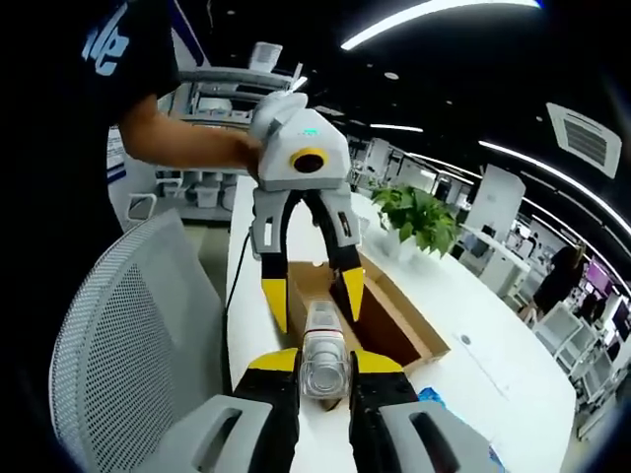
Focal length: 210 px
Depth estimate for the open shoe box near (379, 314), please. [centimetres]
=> 38.5 centimetres
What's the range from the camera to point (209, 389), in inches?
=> 8.9 inches
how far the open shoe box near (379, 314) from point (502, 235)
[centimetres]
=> 551.4 centimetres
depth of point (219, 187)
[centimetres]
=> 226.5 centimetres
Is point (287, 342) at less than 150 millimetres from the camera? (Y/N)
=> N
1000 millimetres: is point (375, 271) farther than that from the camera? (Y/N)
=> N
